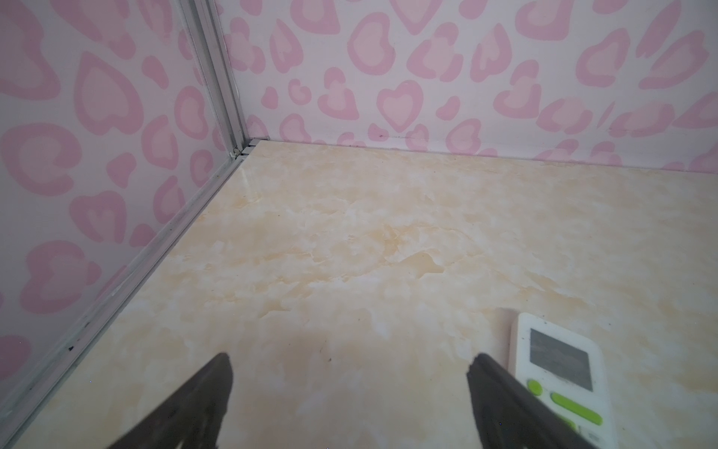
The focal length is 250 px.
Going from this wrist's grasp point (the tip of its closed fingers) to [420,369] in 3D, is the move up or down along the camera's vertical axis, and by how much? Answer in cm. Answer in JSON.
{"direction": "down", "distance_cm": 5.1}

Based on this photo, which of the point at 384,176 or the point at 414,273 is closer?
the point at 414,273

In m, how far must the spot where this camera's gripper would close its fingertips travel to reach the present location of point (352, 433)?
0.101

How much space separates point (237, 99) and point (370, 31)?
0.245m

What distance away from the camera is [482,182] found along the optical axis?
356 millimetres

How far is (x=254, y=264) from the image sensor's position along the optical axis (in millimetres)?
254

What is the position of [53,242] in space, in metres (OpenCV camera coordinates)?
(-0.277, 0.016, 0.234)

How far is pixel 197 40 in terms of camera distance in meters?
0.363

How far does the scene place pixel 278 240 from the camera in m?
0.277

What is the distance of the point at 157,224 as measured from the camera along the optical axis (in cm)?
34.1

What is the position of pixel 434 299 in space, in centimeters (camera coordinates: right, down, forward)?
(7.8, 6.4, 22.8)

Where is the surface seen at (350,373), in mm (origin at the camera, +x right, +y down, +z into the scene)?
(1, 103, 186)

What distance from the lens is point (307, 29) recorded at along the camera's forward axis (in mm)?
366

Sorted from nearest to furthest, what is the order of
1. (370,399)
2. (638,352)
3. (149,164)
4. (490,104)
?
(370,399), (638,352), (149,164), (490,104)

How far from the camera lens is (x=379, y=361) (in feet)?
0.627

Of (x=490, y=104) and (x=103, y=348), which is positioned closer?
(x=103, y=348)

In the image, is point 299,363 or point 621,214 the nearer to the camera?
point 299,363

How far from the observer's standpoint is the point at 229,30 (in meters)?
0.381

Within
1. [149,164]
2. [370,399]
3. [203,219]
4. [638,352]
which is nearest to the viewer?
[370,399]

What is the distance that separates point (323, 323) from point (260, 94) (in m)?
0.387

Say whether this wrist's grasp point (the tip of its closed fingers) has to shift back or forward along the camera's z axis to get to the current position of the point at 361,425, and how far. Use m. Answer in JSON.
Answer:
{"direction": "forward", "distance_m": 0.070}

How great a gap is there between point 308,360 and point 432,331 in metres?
0.102

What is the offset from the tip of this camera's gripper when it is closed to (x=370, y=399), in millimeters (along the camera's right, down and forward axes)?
(15, 63, 80)

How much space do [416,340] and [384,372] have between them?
0.036 m

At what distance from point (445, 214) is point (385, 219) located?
7.6 centimetres

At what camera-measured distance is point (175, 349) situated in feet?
0.646

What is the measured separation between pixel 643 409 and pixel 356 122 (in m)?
0.434
